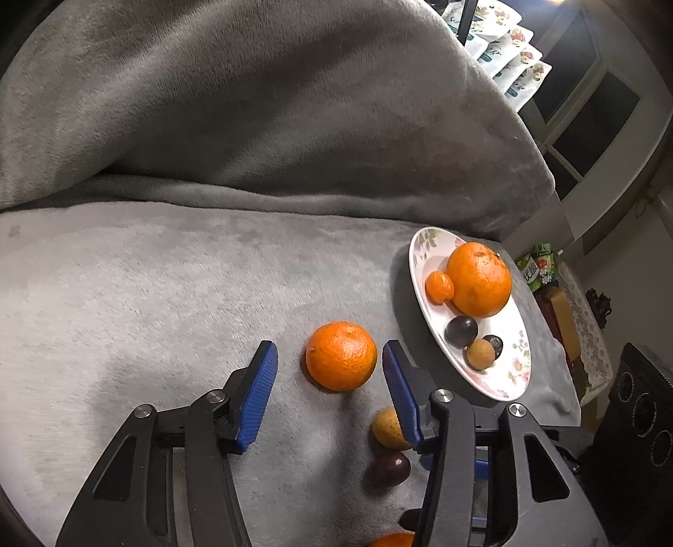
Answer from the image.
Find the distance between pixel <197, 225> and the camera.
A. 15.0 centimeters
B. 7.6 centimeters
A
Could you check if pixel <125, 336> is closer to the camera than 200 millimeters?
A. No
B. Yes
B
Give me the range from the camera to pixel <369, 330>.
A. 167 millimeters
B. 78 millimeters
A
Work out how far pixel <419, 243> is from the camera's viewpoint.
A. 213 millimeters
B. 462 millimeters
A
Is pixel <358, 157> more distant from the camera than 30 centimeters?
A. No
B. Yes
A
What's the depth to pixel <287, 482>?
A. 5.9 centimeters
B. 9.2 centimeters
B
